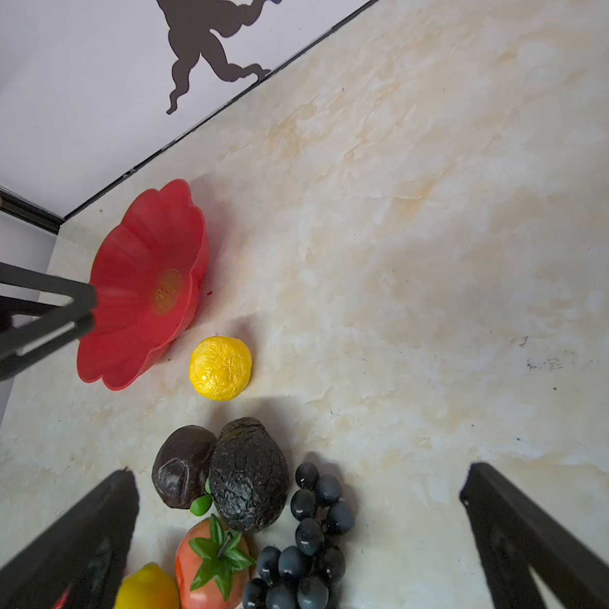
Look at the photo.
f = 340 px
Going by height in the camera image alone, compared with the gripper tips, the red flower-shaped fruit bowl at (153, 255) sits higher.
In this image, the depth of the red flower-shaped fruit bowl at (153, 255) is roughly 17.7 inches.
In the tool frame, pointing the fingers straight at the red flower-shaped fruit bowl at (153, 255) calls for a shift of 7.8 inches to the left and 2.8 inches down.
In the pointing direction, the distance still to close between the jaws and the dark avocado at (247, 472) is 4.0 inches.
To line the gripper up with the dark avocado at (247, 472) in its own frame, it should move 1.5 inches to the left and 5.0 inches down.
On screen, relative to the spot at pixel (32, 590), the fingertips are higher.
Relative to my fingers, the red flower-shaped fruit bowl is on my left.
